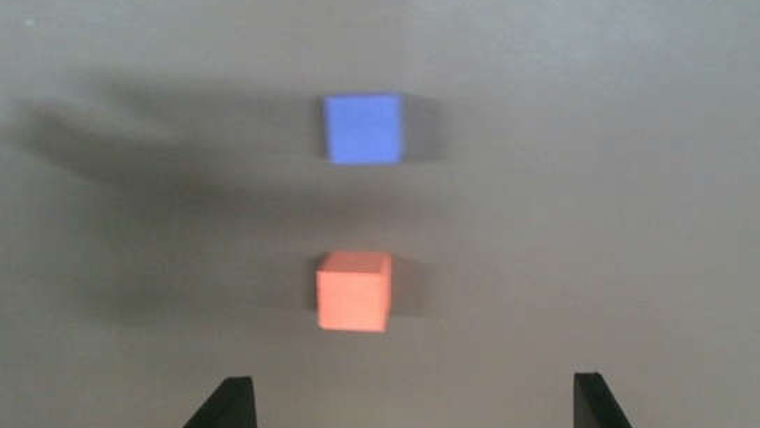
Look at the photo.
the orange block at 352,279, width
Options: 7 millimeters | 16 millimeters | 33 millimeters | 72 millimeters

72 millimeters

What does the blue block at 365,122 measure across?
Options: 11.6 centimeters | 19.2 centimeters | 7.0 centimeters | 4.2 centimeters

7.0 centimeters

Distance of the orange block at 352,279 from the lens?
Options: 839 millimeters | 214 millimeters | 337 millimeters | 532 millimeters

532 millimeters

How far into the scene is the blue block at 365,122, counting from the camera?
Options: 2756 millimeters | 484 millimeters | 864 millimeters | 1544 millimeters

484 millimeters

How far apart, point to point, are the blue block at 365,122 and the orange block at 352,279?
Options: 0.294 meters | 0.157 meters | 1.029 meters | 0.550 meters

0.157 meters

